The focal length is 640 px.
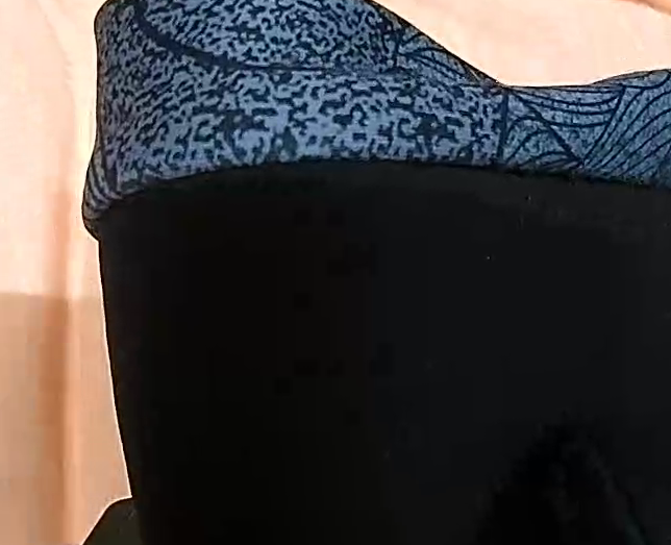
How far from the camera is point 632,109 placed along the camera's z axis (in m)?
0.13

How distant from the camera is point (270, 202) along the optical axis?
106 mm

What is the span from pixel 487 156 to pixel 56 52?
0.606 feet

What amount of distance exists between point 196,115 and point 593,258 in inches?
3.35

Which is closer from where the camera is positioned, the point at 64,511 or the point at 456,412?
the point at 456,412

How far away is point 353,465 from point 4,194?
170 millimetres

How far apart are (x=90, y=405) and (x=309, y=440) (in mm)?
129

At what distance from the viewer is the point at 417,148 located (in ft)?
0.38

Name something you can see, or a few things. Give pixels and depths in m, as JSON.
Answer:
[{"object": "pants", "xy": [529, 351], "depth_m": 0.119}]

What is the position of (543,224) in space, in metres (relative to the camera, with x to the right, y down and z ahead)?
(0.042, -0.010, 0.125)

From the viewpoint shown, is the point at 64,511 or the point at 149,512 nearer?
the point at 149,512

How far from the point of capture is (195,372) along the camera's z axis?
104 millimetres

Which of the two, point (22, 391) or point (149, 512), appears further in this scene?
point (22, 391)

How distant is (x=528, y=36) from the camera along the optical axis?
265 millimetres

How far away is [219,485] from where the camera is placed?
3.94 inches

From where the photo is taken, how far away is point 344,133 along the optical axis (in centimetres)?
10.9

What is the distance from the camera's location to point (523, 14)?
0.27 m

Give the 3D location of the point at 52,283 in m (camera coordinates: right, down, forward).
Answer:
(-0.099, 0.004, 0.208)
